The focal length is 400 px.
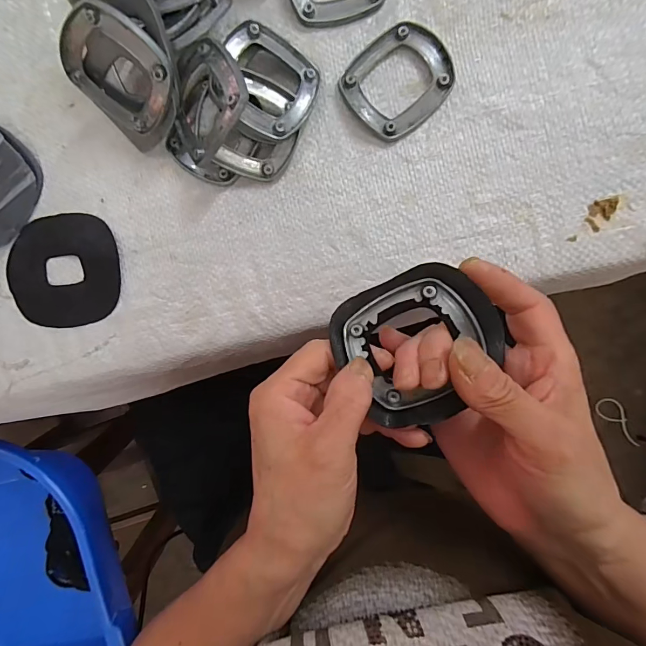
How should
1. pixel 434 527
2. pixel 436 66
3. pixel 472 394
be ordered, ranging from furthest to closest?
1. pixel 434 527
2. pixel 436 66
3. pixel 472 394

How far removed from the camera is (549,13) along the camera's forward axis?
0.25 meters

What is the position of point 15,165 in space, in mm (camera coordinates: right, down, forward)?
(-207, -106, 240)

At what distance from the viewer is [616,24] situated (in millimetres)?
250

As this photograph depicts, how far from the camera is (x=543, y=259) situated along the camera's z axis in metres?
0.26

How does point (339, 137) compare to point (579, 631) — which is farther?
point (339, 137)

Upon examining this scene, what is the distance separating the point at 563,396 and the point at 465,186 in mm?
134

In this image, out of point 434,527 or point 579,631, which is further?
point 434,527

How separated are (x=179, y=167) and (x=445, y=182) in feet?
0.56

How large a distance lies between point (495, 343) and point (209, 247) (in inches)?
6.96

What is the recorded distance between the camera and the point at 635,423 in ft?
3.34

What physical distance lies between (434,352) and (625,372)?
3.371 ft

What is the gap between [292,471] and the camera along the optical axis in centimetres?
18.3

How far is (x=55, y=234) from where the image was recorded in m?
0.25

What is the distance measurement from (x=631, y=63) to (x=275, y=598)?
35.8 cm

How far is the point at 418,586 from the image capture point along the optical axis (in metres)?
0.24

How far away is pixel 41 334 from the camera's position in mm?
255

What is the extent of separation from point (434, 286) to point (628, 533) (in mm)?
143

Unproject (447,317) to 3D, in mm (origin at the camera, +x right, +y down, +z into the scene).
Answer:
(58, -3, 203)

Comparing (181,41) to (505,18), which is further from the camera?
(505,18)

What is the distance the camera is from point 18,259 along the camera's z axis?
9.93 inches

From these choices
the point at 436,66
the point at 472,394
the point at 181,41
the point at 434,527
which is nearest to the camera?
the point at 472,394

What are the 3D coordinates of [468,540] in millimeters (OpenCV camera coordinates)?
(86, 132, 259)
